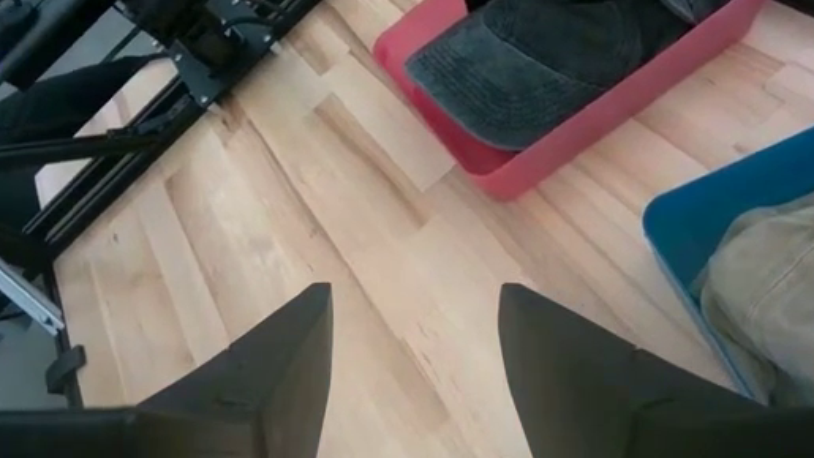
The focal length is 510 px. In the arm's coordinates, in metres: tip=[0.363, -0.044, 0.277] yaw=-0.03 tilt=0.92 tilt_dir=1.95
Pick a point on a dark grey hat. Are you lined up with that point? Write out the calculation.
Dark grey hat: pixel (566, 16)
Where the gripper would land if it went straight down: (589, 416)
Error right in the picture: about 0.040 m, after correcting for the viewing angle (in raw pixels, the point is left of the landing spot)
Error up in the picture: about 0.261 m
Picture right, in the arm's axes = (cos(yaw), sin(yaw)) = (cos(-0.03), sin(-0.03)) = (1.000, -0.030)
Picture up, in the arm's axes = (-sin(yaw), cos(yaw)) = (0.030, 1.000)
Move = error right * picture right + error up * picture up = 0.040 * (1.000, -0.030) + 0.261 * (0.030, 1.000) = (0.048, 0.260) m
Target = tip + move = (0.363, -0.044) + (0.048, 0.260) = (0.411, 0.216) m
Distance to move = sqrt(0.048^2 + 0.260^2) = 0.264 m
Lined up (within 0.02 m)? 0.264 >= 0.02, so no
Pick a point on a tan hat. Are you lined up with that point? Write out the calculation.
Tan hat: pixel (803, 278)
Where the gripper would land if it went straight down: (589, 416)
Error right in the picture: about 0.120 m
Error up in the picture: about 0.056 m
Picture right, in the arm's axes = (cos(yaw), sin(yaw)) = (cos(-0.03), sin(-0.03)) = (1.000, -0.030)
Picture up, in the arm's axes = (-sin(yaw), cos(yaw)) = (0.030, 1.000)
Move = error right * picture right + error up * picture up = 0.120 * (1.000, -0.030) + 0.056 * (0.030, 1.000) = (0.122, 0.052) m
Target = tip + move = (0.363, -0.044) + (0.122, 0.052) = (0.485, 0.008) m
Distance to move = sqrt(0.122^2 + 0.052^2) = 0.133 m
Lined up (within 0.02 m)? 0.133 >= 0.02, so no
